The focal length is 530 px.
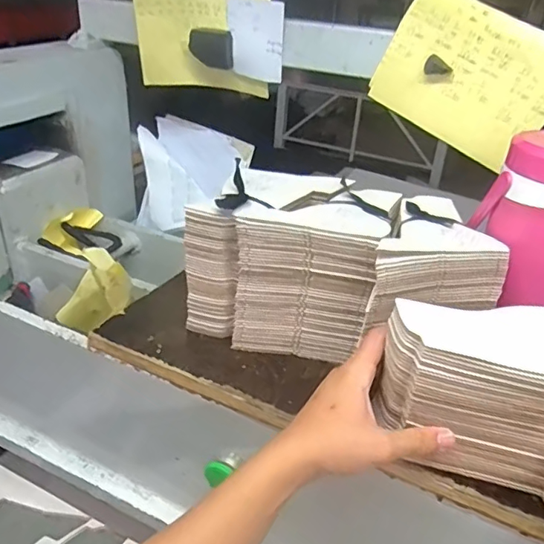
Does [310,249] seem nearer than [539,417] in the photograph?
No

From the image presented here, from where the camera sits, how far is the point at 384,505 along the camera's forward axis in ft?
2.241

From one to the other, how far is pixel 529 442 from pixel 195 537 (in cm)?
25.5

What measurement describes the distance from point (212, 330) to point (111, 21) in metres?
0.643

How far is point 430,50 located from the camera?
2.232ft

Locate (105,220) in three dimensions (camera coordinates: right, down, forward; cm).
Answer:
(-29.0, -9.0, 93.1)

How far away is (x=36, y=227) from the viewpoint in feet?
2.810

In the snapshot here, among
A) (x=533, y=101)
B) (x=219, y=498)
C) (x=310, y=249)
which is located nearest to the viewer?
(x=219, y=498)

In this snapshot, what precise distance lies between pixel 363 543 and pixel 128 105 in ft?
2.685

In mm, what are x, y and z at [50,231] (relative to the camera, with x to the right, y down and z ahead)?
(-362, -66, 870)

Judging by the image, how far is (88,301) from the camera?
30.75 inches

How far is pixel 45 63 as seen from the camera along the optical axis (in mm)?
834

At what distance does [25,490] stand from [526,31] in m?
0.893

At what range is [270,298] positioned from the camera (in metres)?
0.537

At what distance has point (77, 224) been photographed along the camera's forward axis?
2.924ft

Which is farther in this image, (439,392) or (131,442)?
(131,442)

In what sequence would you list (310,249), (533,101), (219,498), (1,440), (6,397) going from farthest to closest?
(6,397)
(1,440)
(533,101)
(310,249)
(219,498)

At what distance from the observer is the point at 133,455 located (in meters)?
0.879

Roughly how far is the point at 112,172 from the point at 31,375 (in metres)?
0.408

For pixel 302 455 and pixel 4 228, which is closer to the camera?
pixel 302 455

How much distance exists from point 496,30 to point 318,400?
49.9cm

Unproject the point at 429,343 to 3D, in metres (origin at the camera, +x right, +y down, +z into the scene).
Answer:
(0.116, 0.053, 0.391)

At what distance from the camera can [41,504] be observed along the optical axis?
2.480 ft
